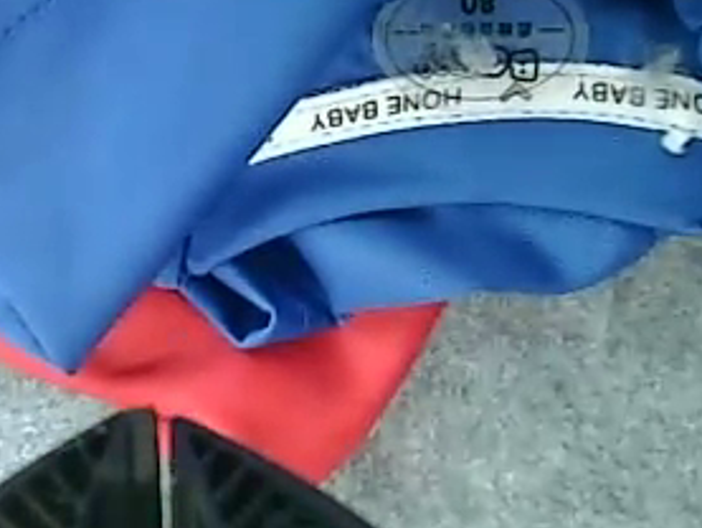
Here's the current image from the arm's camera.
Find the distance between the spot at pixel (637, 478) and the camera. 23.6 cm.
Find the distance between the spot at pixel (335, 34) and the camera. 19.0 cm.
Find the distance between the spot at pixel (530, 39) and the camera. 20.5 cm.
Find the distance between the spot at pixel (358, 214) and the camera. 21.1 cm.
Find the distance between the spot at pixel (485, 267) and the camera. 21.1 cm.
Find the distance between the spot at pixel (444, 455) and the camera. 23.7 cm.
